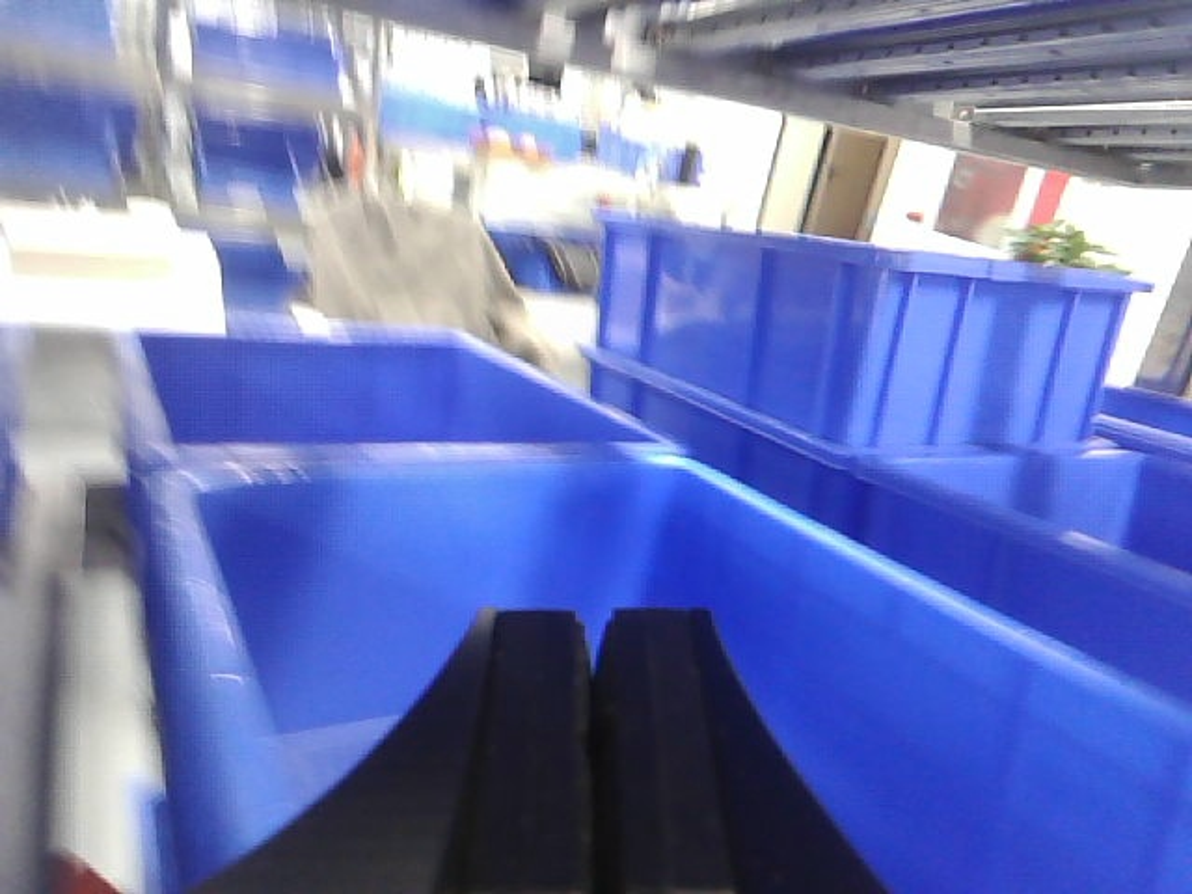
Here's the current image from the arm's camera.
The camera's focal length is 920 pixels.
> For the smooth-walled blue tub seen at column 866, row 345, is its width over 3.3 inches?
Yes
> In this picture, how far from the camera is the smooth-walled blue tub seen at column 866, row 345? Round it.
69 centimeters
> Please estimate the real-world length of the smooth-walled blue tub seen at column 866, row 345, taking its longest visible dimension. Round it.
49 centimeters
